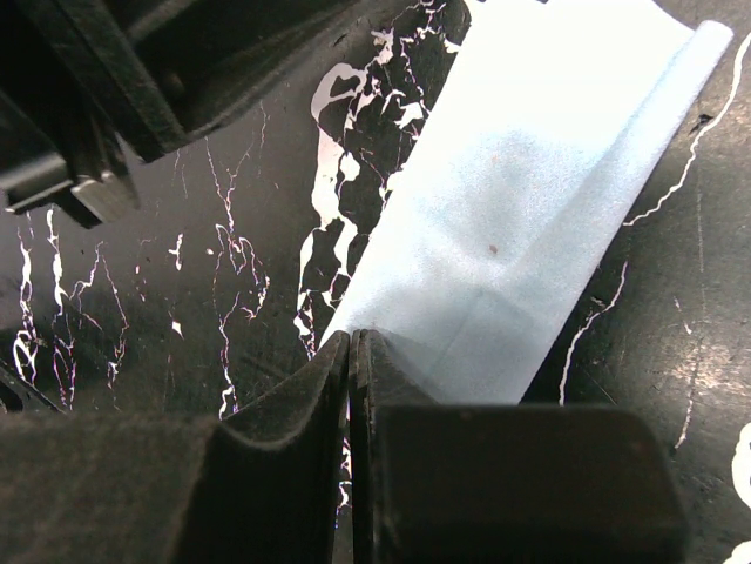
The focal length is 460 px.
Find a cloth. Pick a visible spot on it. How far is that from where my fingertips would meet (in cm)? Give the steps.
Where the fingertips would meet: at (351, 338), depth ≈ 14.9 cm
Cloth: at (567, 96), depth ≈ 11.1 cm
Ahead = object depth - fingertip depth = 11.1 - 14.9 = -3.8 cm
Right of the fingertips ≈ 5.4 cm
Down from the fingertips ≈ -6.3 cm
Total distance = √(ahead² + right² + down²) = √((-3.8)² + 5.4² + (-6.3)²) = 9.1 cm
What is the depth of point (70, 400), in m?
0.26
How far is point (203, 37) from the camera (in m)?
0.09
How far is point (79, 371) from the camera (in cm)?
25.4
